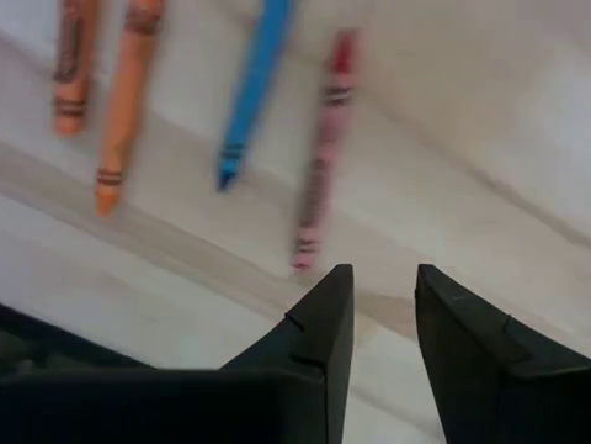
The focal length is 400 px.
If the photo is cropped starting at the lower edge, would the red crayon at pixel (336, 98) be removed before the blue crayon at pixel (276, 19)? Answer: yes
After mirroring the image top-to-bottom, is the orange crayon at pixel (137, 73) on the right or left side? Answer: left
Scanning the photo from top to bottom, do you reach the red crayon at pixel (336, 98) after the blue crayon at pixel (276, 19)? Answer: yes
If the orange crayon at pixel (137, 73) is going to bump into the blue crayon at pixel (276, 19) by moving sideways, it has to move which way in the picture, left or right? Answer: right
